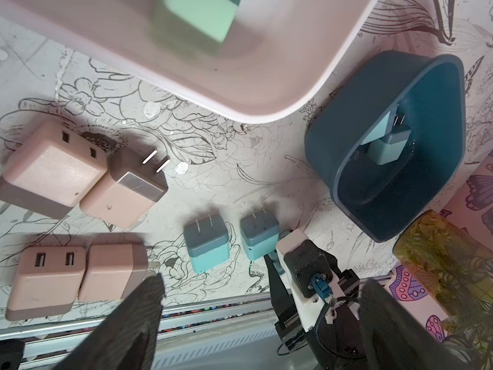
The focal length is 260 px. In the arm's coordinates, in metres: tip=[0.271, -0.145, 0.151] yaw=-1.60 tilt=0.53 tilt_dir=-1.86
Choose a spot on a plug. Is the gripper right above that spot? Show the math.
Plug: pixel (51, 267)
Where the gripper would land: (172, 122)
Error right in the picture ≈ -0.107 m
Error up in the picture ≈ -0.076 m
Picture right, in the arm's axes = (cos(yaw), sin(yaw)) = (cos(-1.60), sin(-1.60)) = (-0.029, -1.000)
Picture up, in the arm's axes = (-sin(yaw), cos(yaw)) = (1.000, -0.029)
Move = error right × picture right + error up × picture up = -0.107 × (-0.029, -1.000) + (-0.076) × (1.000, -0.029) = (-0.073, 0.109) m
Target = tip + move = (0.271, -0.145) + (-0.073, 0.109) = (0.198, -0.036) m
Length of the move = √((-0.073)² + 0.109²) = 0.131 m
Lined up (within 0.02 m)? 0.131 ≥ 0.02, so no
